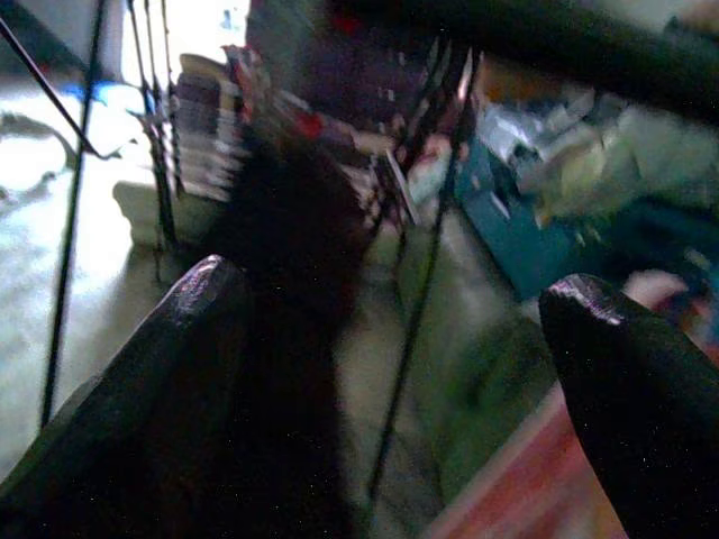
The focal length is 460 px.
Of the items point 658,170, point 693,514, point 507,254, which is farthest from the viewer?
point 507,254

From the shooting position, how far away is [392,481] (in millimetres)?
911

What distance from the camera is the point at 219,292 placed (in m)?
0.083

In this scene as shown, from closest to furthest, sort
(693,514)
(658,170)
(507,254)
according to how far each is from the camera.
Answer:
1. (693,514)
2. (658,170)
3. (507,254)

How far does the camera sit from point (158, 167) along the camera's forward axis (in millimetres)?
1184

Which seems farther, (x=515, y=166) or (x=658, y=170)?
(x=515, y=166)

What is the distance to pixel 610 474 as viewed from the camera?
0.074 m

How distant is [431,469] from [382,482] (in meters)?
0.119

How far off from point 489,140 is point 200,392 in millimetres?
1010

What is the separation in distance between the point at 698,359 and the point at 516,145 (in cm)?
90.4

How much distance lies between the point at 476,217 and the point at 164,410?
0.976m

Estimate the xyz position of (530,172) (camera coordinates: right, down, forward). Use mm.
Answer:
(315, -169, 832)

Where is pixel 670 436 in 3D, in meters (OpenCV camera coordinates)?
(0.042, 0.023, 0.060)

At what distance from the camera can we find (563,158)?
74.4cm

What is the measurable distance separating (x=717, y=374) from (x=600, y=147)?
703 mm

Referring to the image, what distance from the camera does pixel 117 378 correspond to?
0.204ft

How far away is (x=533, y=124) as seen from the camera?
86.9 centimetres

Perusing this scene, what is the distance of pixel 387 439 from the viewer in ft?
2.779

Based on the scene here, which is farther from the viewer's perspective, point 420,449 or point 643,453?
point 420,449

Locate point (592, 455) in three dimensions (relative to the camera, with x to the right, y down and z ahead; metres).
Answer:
(0.041, 0.033, 0.079)

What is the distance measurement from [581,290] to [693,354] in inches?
0.93

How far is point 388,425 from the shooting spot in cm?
84.5

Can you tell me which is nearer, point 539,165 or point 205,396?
point 205,396
